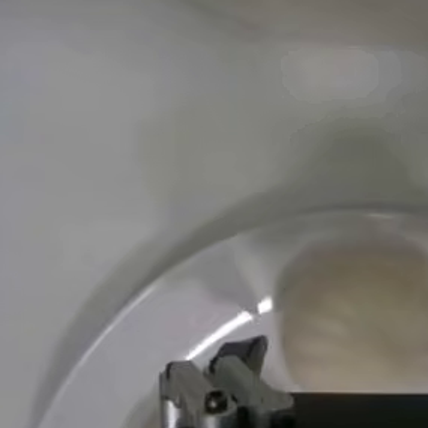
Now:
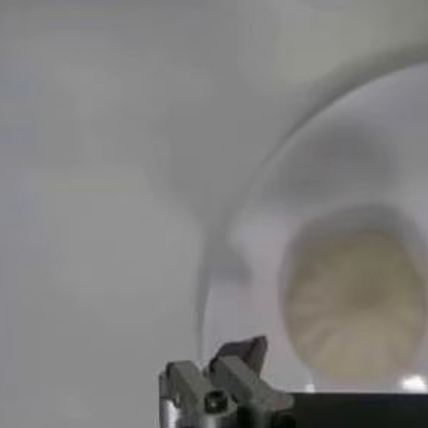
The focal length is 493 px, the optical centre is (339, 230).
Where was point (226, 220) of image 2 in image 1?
[60, 371]
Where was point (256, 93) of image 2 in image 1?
[108, 224]
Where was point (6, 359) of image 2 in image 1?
out of view
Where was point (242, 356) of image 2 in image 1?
on the gripper
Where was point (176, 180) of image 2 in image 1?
[3, 323]
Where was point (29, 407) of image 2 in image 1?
out of view
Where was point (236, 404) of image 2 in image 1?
on the gripper
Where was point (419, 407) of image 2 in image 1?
on the gripper
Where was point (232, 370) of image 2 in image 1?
on the gripper
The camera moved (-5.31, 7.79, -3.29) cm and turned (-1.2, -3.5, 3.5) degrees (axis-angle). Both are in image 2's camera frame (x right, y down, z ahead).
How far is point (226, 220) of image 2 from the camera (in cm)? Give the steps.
Match in image 1: (60, 371)
Lens distortion: small
Corrected for the turn = (60, 371) rotated by (1.2, 3.5, -3.5) degrees = (108, 371)
Disparity in y = 371 - 220 = 151 px
Pixels from centre = 371 - 230 = 141 px
Depth = (focal length × move down - pixels from centre × move ahead) / disparity = (493 × 7.79 - 141 × (-3.29)) / 151 = (3840.47 - (-463.89)) / 151 = 4304.36 / 151 = 28.5 cm
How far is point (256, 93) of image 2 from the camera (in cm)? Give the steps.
Match in image 1: (108, 224)
Lens distortion: small
Corrected for the turn = (108, 224) rotated by (1.2, 3.5, -3.5) degrees = (143, 227)
Disparity in y = 227 - 93 = 134 px
Pixels from centre = 227 - 230 = -3 px
Depth = (focal length × move down - pixels from centre × move ahead) / disparity = (493 × 7.79 - (-3) × (-3.29)) / 134 = (3840.47 - 9.87) / 134 = 3830.6 / 134 = 28.6 cm
